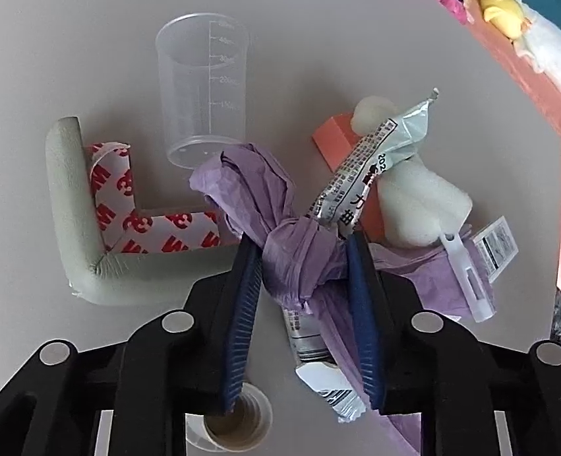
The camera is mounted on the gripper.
Looking at the grey foam corner guard at x=86, y=223 and the silver wrapper at x=370, y=157, the camera sits closer to the grey foam corner guard.
In camera coordinates, the purple plastic bag at x=296, y=243 has a depth of 0.111 meters.
Point x=478, y=0 is more remote from the camera than point x=151, y=71 by 1.019 meters.
Point x=393, y=96 appears at a camera distance of 0.257 meters.
Point x=520, y=308 lies at roughly 0.245 meters from the camera.
The camera depth at point x=343, y=436 is 0.159 meters.
Ranking point x=551, y=79 and point x=249, y=429 by depth, the farther comes out as point x=551, y=79.
